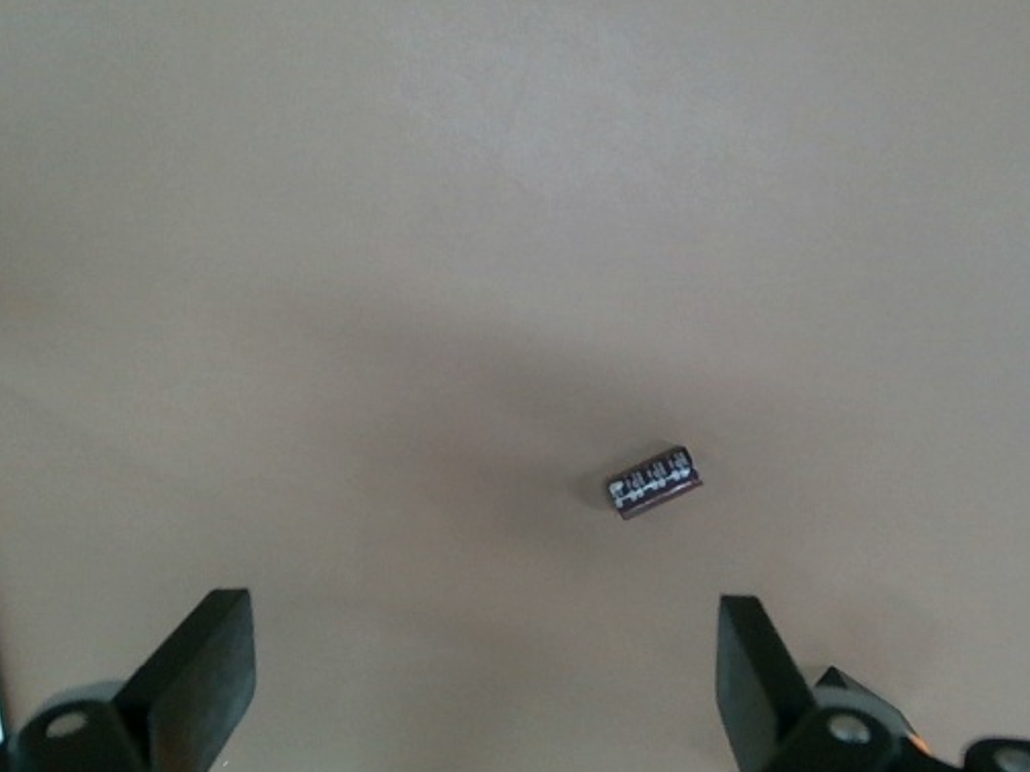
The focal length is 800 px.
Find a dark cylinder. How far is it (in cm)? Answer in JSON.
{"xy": [654, 488], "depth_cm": 54.9}
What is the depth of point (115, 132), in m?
0.538
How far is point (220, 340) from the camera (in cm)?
55.8
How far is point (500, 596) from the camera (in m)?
0.584
